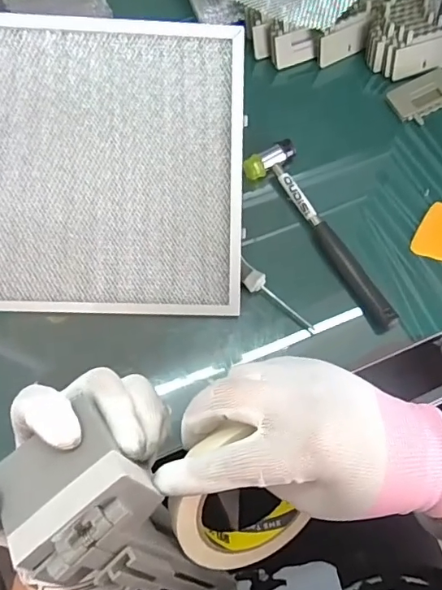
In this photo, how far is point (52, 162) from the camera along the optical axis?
0.489 meters

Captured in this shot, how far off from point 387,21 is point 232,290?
0.372 meters

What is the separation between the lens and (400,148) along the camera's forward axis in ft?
2.638

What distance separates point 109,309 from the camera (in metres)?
0.518

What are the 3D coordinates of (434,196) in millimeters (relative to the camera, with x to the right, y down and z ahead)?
(353, -163, 783)

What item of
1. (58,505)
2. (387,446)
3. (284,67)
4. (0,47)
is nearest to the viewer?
(58,505)

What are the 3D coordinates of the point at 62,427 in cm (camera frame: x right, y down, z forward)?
(-7.7, 6.5, 24.1)

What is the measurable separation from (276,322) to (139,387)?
255 mm

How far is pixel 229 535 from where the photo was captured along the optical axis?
30.5 cm

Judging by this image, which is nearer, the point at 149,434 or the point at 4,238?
the point at 149,434

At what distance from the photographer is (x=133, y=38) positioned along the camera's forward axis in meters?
0.467

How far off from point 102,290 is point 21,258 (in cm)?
8.8

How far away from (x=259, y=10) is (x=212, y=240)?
0.968 ft

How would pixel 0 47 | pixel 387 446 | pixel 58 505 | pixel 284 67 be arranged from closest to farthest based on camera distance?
1. pixel 58 505
2. pixel 387 446
3. pixel 0 47
4. pixel 284 67

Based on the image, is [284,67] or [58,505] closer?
[58,505]

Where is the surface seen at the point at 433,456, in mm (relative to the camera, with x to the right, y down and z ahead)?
(116, 88, 257)

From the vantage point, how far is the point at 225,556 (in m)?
0.291

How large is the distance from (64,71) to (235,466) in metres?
0.408

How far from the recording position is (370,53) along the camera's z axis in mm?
592

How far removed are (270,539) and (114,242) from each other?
32.0cm

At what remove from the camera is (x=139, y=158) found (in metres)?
0.488

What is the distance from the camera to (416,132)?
74.5 centimetres
